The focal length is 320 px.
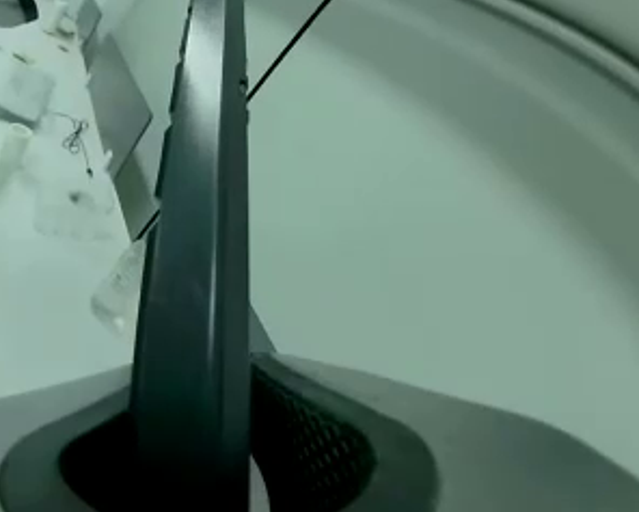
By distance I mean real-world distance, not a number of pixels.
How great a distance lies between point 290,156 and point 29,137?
64.7 centimetres

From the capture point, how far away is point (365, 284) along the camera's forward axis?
731 millimetres

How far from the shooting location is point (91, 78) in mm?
954

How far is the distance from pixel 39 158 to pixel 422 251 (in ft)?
3.042

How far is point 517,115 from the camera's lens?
62.4cm

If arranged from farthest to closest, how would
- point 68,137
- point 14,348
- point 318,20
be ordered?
point 318,20, point 68,137, point 14,348

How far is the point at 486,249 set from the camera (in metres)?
0.636

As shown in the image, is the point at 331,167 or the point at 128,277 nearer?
the point at 128,277

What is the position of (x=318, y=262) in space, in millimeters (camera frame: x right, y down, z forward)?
(-2, 16, 781)

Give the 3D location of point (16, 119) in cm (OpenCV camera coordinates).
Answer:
(-78.4, -33.8, 55.7)

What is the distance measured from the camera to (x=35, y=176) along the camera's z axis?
0.553 m

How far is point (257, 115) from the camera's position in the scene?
2.991ft

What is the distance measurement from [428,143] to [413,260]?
0.254 meters

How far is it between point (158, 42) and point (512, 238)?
1617 mm

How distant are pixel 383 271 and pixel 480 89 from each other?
445mm

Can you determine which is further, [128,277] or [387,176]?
[387,176]

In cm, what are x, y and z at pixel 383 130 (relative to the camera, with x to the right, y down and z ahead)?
(16.0, -28.7, 75.1)

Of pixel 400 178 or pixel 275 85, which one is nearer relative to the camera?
pixel 400 178

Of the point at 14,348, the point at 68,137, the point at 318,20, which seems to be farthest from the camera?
the point at 318,20

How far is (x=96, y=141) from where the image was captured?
80.8 cm

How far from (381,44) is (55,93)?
3.514 ft

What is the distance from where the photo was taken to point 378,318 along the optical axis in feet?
2.314

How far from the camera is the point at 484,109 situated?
655mm
